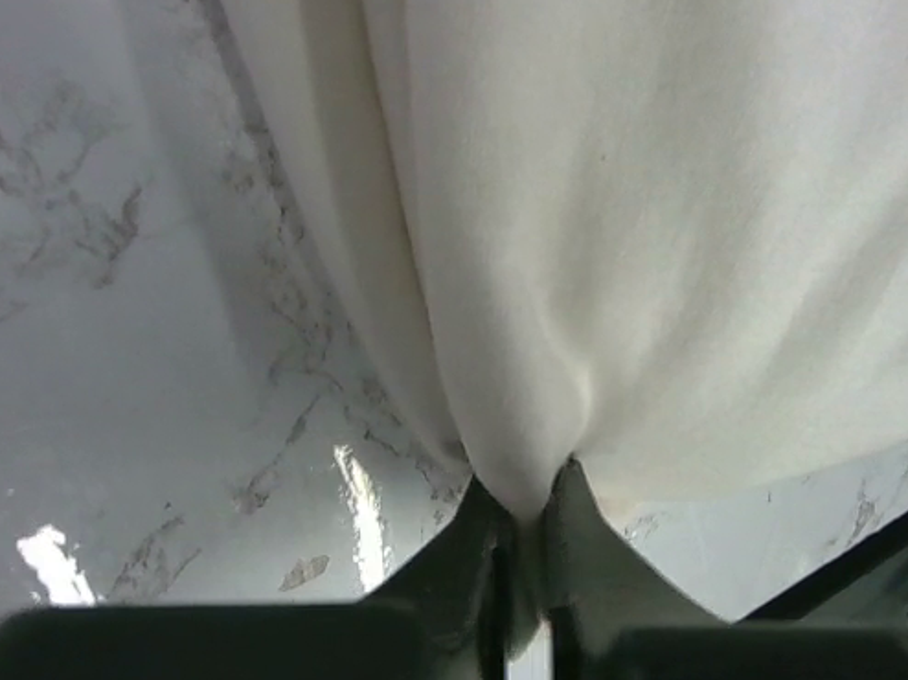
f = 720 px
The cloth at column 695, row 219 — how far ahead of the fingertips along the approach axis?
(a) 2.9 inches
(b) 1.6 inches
b
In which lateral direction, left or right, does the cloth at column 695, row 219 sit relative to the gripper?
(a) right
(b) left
a
